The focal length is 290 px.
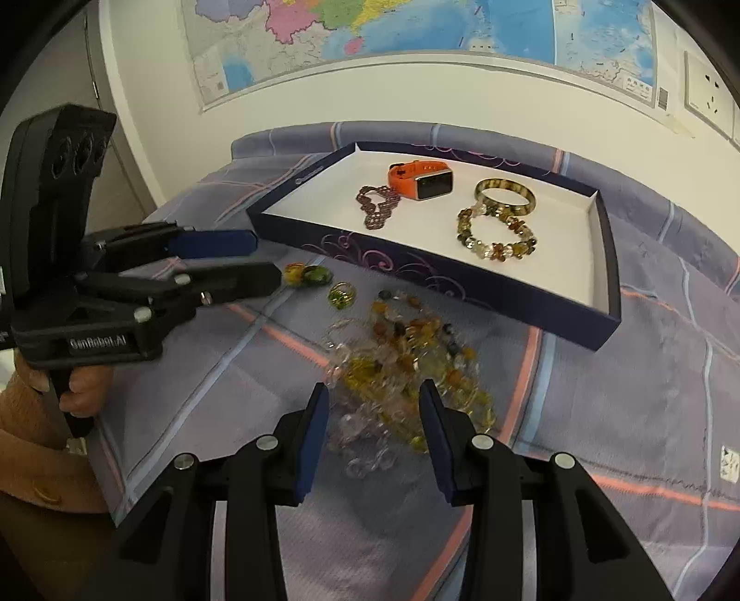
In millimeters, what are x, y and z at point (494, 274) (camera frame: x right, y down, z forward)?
(66, -24, 141)

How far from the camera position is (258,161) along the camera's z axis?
412 mm

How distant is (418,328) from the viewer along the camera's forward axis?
0.158 meters

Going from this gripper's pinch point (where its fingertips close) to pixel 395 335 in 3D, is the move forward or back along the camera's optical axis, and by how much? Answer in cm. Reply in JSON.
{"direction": "forward", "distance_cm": 2.4}

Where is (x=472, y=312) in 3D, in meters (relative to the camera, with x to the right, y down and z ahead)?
(0.061, -0.004, 0.164)

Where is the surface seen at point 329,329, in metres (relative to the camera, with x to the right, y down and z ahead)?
(-0.025, 0.006, 0.170)

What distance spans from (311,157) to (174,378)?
35.0cm

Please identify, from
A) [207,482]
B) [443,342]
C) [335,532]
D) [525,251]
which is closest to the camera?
[207,482]

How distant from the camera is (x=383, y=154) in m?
0.307

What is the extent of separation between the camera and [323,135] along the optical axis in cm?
39.5

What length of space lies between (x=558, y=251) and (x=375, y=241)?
0.148m

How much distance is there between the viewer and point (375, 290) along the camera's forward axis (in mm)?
186

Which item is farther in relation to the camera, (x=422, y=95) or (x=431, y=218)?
(x=422, y=95)

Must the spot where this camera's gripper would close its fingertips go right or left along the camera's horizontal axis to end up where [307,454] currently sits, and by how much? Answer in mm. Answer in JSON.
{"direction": "left", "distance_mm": 21}

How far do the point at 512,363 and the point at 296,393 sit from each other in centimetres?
11.8

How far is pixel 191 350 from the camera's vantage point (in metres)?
0.173

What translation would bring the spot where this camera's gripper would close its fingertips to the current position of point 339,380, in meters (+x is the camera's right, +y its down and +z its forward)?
(-0.018, -0.004, 0.018)

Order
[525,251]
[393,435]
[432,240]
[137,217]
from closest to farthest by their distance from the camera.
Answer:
[393,435], [525,251], [432,240], [137,217]

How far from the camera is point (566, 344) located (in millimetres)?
139

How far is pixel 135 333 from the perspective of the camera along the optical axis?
7.3 cm

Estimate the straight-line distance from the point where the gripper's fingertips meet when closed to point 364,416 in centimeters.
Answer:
1.2

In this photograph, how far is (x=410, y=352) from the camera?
0.145 m

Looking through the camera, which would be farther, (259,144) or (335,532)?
(259,144)

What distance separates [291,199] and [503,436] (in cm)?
27.3

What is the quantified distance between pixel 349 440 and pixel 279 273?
0.087 meters

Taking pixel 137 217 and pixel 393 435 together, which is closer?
pixel 393 435

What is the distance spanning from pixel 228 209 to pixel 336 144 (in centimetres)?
21.3
